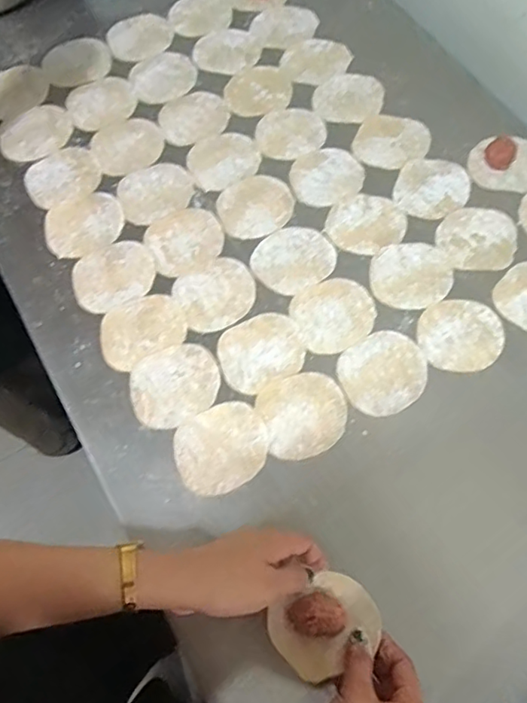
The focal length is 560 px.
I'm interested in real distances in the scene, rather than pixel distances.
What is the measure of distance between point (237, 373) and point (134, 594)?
231 millimetres

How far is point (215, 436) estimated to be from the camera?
0.512m

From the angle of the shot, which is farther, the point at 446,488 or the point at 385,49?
the point at 385,49

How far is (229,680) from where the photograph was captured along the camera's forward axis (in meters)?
0.435

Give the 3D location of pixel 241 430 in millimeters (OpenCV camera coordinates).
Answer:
(-20, 73, 513)

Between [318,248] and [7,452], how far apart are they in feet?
3.293

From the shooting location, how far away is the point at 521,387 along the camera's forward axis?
528 millimetres

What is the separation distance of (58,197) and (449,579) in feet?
1.793

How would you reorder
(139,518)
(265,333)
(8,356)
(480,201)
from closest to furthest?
(139,518) → (265,333) → (480,201) → (8,356)

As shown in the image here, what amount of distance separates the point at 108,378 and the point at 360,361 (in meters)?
0.243

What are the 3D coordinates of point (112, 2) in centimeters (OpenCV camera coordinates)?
(-19.9, -46.1, 74.0)

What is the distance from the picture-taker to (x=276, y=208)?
2.000 ft

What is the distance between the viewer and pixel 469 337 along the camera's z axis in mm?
547

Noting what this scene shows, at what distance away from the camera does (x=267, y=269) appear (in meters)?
0.582

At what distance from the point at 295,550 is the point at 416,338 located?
24.0cm

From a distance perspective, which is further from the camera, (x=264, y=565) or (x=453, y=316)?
(x=453, y=316)

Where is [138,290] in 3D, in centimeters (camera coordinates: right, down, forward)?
(-12.9, -6.3, 57.6)

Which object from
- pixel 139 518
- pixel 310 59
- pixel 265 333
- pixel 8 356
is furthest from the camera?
pixel 8 356

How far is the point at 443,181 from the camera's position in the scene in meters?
0.622

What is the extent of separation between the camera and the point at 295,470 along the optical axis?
49.7cm

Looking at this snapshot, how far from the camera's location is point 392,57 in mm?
700

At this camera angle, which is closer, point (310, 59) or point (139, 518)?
point (139, 518)

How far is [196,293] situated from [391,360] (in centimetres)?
20.6
